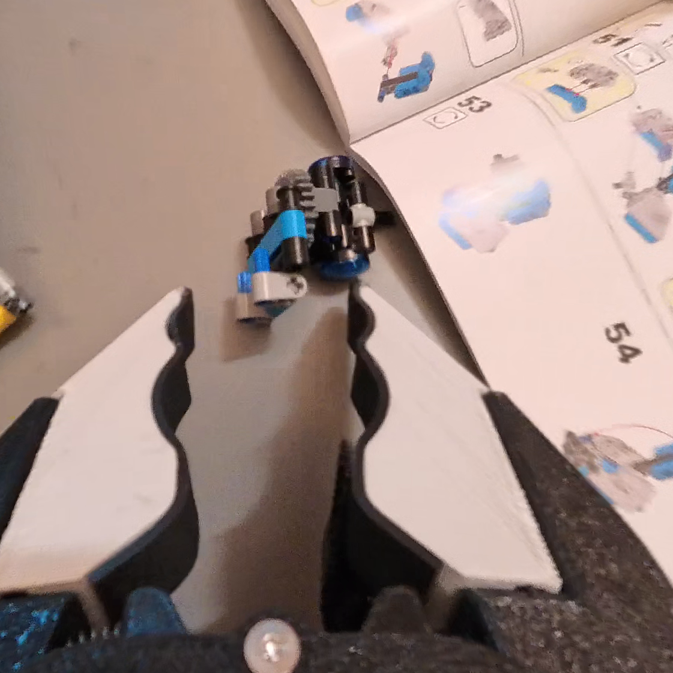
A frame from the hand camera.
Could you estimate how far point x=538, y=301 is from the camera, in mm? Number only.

162

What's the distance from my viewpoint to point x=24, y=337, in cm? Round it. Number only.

16

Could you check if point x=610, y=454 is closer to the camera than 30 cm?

yes

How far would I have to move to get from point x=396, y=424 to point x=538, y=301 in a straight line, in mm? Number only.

94

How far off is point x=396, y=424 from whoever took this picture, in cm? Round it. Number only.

9

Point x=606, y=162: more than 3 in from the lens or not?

yes

